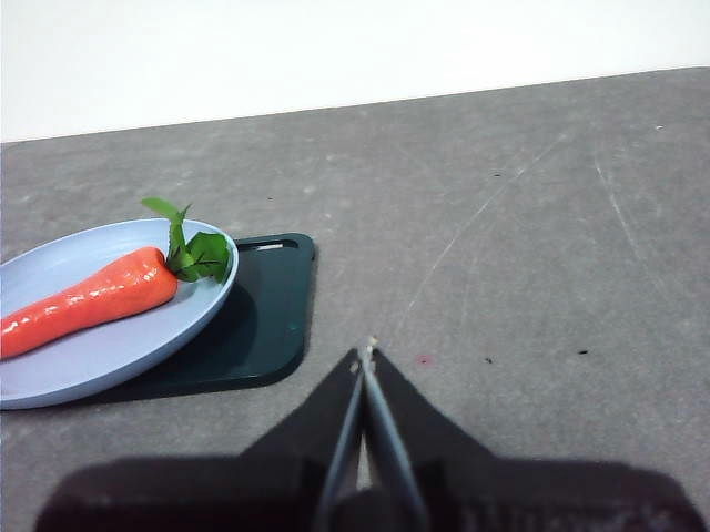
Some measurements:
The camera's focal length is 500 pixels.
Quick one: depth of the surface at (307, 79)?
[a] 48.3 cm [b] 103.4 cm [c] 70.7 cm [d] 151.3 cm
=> c
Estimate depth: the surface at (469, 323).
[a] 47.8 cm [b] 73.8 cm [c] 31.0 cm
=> c
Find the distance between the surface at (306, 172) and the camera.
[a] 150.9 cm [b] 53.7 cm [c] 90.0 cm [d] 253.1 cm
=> b
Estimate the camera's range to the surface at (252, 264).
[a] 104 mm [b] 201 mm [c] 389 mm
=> c
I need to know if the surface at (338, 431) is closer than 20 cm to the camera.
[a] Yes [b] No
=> a
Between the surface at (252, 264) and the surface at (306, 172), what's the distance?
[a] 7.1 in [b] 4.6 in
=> a
